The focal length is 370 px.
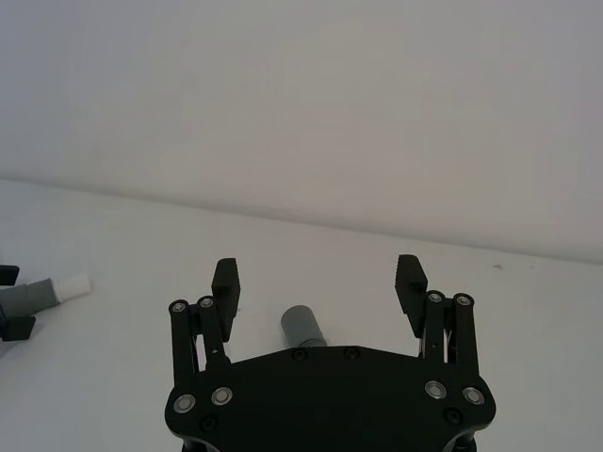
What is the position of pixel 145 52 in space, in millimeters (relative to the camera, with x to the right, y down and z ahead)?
(-167, -184, 389)

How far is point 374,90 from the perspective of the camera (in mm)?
363

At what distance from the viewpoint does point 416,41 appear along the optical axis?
13.08 inches

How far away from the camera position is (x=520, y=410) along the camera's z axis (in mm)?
245

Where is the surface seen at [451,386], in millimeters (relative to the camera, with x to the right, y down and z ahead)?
(41, 45, 102)

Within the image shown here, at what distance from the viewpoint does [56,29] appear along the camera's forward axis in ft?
1.290

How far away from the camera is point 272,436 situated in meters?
0.090

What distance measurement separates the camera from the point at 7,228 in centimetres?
40.9

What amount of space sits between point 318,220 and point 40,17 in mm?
372

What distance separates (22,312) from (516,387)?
1.261 ft

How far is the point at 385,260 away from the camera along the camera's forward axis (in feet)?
1.270

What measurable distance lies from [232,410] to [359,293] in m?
0.255

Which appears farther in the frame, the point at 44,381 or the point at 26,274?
the point at 26,274

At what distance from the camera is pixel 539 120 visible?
0.347 metres

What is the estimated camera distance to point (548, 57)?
31.9cm

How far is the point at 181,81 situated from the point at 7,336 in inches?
11.19

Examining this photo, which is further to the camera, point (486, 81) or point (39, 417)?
point (486, 81)

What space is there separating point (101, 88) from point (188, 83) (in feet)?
0.360

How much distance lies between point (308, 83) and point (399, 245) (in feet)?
0.654

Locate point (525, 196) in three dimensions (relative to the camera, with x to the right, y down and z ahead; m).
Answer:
(0.234, -0.031, 0.388)

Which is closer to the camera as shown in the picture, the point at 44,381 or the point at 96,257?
the point at 44,381
